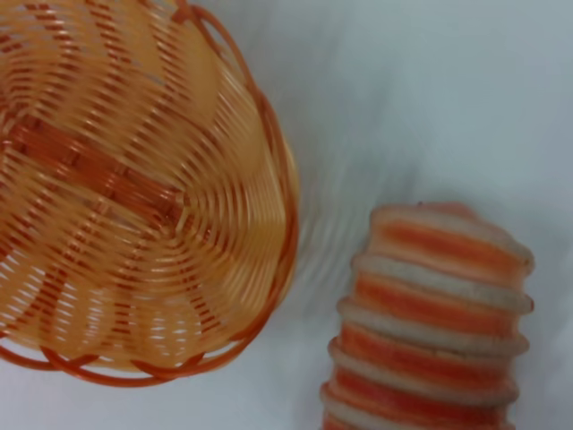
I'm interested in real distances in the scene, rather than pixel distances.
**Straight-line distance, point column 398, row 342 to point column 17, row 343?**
12.7 cm

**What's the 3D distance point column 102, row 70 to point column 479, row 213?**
15.4 cm

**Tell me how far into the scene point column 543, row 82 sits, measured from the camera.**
19.8 cm

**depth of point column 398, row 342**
16.7 cm

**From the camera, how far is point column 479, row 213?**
19.9 cm

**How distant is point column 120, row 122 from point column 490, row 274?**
14.8 cm

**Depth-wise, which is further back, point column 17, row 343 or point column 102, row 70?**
point column 102, row 70

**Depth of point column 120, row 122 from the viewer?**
21.5 cm

